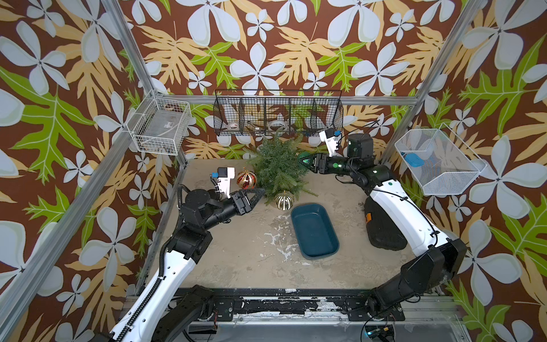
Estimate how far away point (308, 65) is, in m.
0.850
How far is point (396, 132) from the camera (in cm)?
110.5
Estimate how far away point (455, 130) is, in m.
0.769
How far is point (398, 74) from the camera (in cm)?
88.7
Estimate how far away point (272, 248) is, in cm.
91.3
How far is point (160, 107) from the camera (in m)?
0.952
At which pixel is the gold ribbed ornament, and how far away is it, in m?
(284, 201), 0.754 m
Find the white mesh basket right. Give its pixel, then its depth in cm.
(441, 166), 83.1 cm
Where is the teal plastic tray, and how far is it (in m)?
(317, 237), 0.921 m
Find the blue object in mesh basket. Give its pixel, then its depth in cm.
(414, 160), 87.7 cm
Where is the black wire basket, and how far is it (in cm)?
(266, 112), 99.0 cm
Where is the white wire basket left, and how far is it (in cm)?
(157, 124), 87.6 cm
